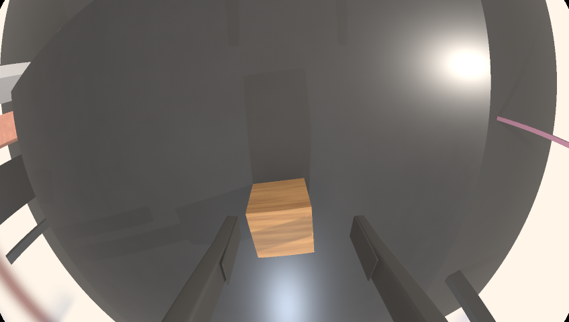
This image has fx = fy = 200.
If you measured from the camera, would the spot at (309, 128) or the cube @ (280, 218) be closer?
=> The cube @ (280, 218)
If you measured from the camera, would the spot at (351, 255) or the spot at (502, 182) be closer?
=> The spot at (351, 255)
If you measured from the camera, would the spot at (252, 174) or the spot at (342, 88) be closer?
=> The spot at (342, 88)
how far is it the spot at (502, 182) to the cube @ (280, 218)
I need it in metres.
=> 2.646 m
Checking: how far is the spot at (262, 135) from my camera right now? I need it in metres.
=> 0.169 m
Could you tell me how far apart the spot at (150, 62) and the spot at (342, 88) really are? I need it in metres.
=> 0.174 m
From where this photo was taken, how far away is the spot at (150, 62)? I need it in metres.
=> 0.140 m
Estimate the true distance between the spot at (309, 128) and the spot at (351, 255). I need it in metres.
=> 0.168 m
